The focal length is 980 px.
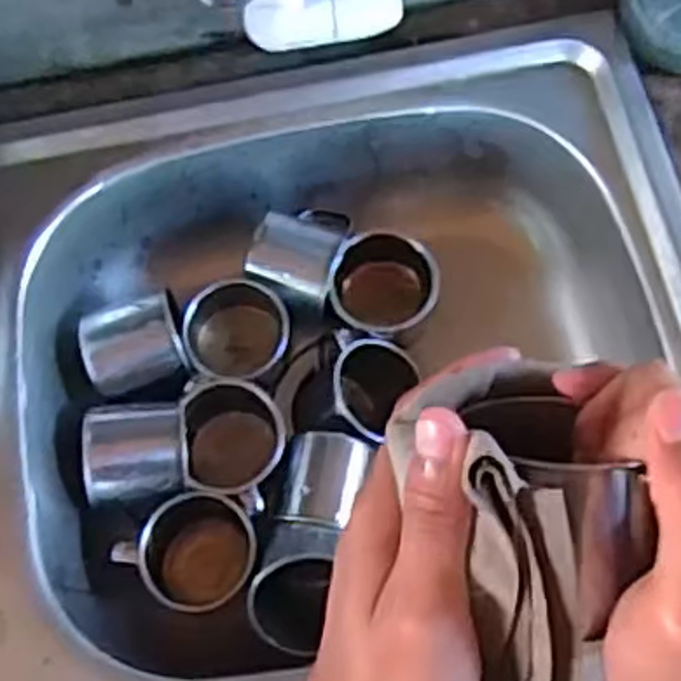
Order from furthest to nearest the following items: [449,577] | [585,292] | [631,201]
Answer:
[585,292] → [631,201] → [449,577]

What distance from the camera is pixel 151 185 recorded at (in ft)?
2.12

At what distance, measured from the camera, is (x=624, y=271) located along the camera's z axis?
61.3 cm

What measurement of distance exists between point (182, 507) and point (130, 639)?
9.0 cm

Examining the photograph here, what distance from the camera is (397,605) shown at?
30.1cm

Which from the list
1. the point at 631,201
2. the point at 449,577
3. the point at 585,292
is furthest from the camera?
the point at 585,292

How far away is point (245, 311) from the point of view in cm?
69.5

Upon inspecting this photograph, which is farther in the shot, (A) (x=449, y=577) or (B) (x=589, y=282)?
(B) (x=589, y=282)

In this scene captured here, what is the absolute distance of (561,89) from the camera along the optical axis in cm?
62.1

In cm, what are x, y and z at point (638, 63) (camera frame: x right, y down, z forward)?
(19.2, -17.8, 61.6)

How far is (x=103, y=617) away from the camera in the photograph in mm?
601

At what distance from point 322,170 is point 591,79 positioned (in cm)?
19.2

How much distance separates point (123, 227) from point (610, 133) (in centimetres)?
32.9

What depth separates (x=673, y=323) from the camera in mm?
571

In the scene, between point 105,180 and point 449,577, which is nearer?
point 449,577

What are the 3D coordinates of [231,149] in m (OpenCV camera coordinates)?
(-0.072, -0.128, 0.646)

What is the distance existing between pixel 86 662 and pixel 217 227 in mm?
315

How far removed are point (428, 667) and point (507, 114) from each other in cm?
41.7

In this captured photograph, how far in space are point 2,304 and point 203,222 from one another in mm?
158

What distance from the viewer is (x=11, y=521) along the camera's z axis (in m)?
0.56

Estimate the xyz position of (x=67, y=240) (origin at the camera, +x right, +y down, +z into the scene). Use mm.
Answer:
(-175, -65, 630)

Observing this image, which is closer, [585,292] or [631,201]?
[631,201]

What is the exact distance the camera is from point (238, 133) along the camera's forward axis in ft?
2.09
